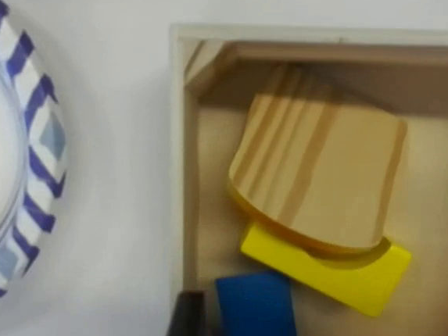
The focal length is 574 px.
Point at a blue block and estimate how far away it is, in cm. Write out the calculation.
Position in the image: (256, 318)
Opposite edges: (219, 322), (293, 312)
Size in the image = sqrt((293 - 219)^2 + (322 - 312)^2) = 75 px
Actual size: about 3.0 cm
Depth = focal length * actual size / size in the image = 574 * 3.0 / 75 = 23.0 cm
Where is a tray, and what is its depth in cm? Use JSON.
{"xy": [370, 36], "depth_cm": 17.4}
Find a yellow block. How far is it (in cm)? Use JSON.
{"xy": [332, 267], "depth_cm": 21.7}
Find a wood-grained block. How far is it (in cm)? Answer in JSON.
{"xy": [324, 160], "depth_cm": 21.2}
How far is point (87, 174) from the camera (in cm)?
24.1
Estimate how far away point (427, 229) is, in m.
0.24
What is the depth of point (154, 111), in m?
0.24
